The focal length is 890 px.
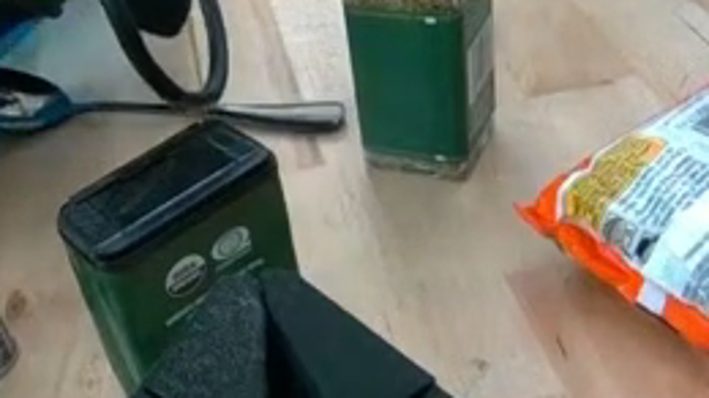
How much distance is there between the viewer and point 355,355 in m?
0.08

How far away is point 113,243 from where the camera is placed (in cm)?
21.7

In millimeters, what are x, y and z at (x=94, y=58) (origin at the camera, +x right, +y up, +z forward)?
(-140, 76, 457)

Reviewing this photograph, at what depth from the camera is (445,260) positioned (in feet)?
1.05

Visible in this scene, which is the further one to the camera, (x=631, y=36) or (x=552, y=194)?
(x=631, y=36)

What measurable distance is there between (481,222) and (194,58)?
0.18 meters

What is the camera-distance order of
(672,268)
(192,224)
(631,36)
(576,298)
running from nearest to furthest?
(192,224)
(672,268)
(576,298)
(631,36)

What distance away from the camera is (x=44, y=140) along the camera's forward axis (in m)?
0.41

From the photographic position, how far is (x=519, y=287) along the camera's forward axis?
0.31 meters

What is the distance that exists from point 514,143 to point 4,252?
0.21 m

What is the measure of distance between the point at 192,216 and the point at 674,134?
0.500ft

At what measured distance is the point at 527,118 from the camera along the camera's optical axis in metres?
0.38

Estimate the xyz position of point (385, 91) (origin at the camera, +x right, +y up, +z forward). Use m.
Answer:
(0.010, 0.040, 0.331)

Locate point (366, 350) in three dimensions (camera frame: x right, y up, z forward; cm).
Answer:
(0.1, -1.4, 8.4)

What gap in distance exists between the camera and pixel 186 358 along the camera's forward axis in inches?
3.12

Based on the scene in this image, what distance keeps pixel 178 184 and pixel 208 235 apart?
1.6cm

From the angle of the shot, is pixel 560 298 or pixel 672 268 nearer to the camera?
pixel 672 268

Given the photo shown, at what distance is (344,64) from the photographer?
1.390 feet

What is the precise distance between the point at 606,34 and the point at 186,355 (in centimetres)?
37.0

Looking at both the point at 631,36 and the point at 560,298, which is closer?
the point at 560,298

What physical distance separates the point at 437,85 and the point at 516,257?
0.211 feet

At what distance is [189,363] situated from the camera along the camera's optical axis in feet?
0.26

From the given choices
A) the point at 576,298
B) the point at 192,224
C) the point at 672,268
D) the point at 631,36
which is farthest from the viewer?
the point at 631,36
